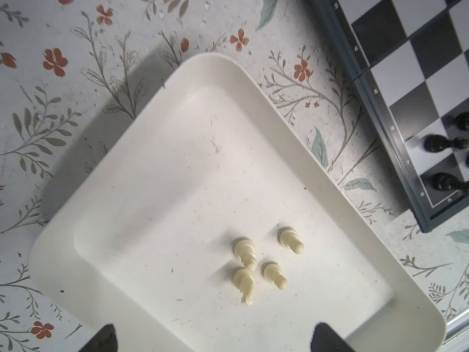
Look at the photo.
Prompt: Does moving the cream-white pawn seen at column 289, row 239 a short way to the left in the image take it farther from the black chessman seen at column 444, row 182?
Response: yes

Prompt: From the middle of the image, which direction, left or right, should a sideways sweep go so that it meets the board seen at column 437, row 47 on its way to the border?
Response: right

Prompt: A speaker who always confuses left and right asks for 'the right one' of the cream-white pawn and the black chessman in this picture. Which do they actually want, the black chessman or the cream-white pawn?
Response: the cream-white pawn

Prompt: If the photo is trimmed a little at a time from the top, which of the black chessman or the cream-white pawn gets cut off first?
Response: the black chessman

